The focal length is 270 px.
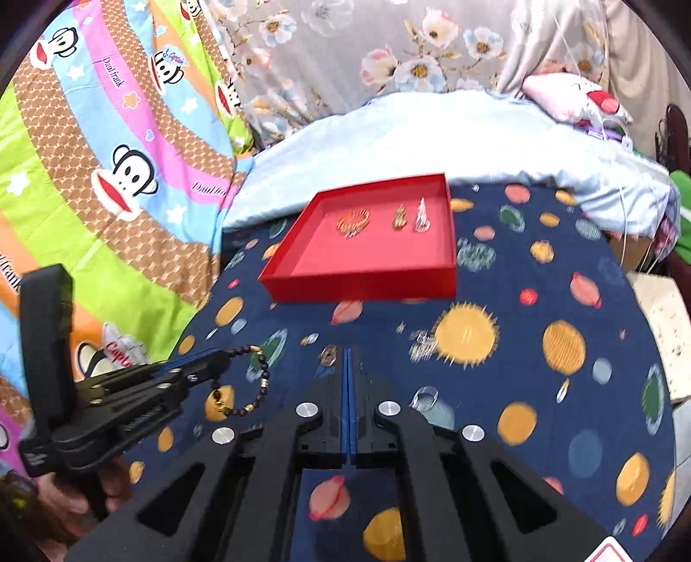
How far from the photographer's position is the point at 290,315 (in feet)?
1.141

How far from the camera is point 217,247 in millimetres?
559

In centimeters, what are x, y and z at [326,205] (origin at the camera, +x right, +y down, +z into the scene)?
(-4.0, -16.5, 50.2)

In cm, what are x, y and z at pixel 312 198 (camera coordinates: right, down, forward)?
(-6.3, -17.0, 47.2)

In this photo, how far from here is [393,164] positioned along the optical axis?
0.515 metres

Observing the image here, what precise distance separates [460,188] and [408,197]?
0.097m

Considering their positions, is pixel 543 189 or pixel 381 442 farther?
pixel 543 189

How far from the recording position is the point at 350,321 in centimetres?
30.8

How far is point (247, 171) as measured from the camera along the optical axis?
0.812 m

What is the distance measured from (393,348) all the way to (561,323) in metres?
0.185

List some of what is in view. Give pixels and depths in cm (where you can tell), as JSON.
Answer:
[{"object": "dark bead bracelet", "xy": [259, 376]}, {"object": "gold earring", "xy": [329, 355]}, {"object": "red tray", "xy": [363, 283], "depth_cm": 29.6}, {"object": "silver chain", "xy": [423, 222]}, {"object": "ring", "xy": [426, 397]}, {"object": "gold bracelet", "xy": [353, 221]}]

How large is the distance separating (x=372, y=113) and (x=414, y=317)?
101.9 centimetres

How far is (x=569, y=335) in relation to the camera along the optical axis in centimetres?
19.8

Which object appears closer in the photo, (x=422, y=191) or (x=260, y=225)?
(x=422, y=191)

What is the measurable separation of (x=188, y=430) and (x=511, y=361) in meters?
0.371

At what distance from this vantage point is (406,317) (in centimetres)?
28.7

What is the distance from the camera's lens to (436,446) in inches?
2.40

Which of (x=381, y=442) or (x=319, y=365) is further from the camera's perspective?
(x=319, y=365)
